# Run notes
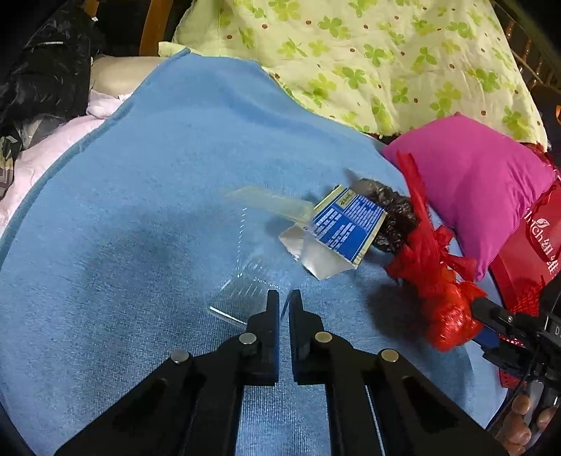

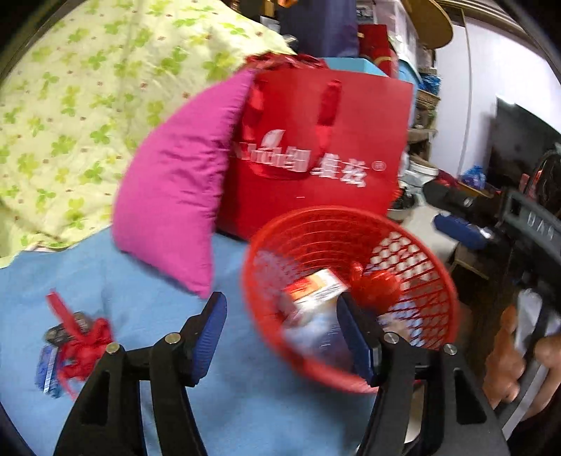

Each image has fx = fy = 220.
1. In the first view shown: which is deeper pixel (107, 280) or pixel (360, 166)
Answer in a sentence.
It's pixel (360, 166).
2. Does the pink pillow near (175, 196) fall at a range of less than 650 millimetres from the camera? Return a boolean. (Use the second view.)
true
